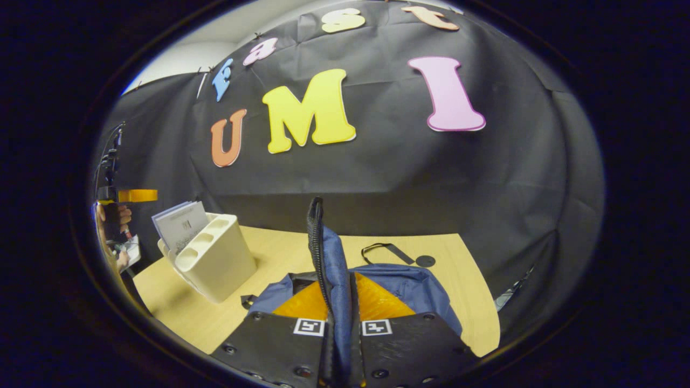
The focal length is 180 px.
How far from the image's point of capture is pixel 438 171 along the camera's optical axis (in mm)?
419

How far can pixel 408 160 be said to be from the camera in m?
0.437

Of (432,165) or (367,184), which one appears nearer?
(432,165)

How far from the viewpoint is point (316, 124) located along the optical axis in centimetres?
50.7

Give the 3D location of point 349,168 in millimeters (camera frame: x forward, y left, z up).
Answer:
(513, -9, 104)

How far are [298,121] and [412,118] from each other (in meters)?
0.374

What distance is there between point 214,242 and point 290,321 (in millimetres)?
359

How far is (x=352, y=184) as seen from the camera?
52.1 centimetres

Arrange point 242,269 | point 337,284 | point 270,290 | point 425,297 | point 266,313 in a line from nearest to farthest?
point 266,313
point 337,284
point 425,297
point 270,290
point 242,269

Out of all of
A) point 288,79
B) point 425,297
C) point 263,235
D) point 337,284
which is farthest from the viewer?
point 263,235

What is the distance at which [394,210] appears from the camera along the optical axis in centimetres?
51.8

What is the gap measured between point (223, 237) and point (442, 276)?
0.545m

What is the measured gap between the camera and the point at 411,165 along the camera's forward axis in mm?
439

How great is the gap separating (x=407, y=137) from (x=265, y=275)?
582 millimetres

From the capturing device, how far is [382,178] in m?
0.484

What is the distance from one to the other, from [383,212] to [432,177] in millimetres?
196

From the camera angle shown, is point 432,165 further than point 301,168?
No

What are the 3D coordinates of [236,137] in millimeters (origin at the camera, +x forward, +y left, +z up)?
(632, 510, 326)

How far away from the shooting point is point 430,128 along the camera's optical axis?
1.238ft

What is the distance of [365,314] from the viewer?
0.077 meters

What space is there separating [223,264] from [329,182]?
16.37 inches

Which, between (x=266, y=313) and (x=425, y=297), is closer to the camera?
(x=266, y=313)

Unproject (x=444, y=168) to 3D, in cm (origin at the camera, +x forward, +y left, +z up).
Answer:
(40.9, -27.2, 9.6)
